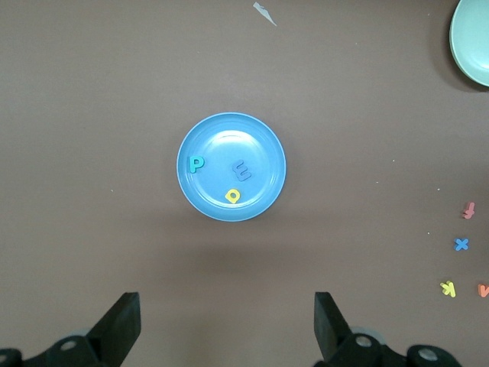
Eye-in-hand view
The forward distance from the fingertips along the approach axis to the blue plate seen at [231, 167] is 40cm.
